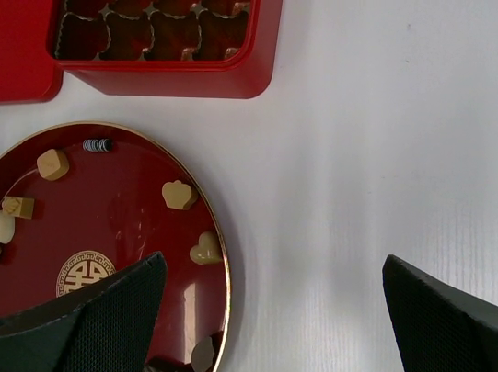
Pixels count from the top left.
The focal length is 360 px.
1. Is the part of the red plate seen at [105, 208] lost if only the right half of the frame is kept?
A. no B. yes
B. yes
2. Should a person facing the camera turn right to look at the red plate seen at [105, 208]?
A. yes B. no
A. yes
3. Suppose a robot drags the lid seen at [21, 73] a little to the left. Relative to the image, is that toward the centre or away from the centre?
A. toward the centre B. away from the centre
B. away from the centre
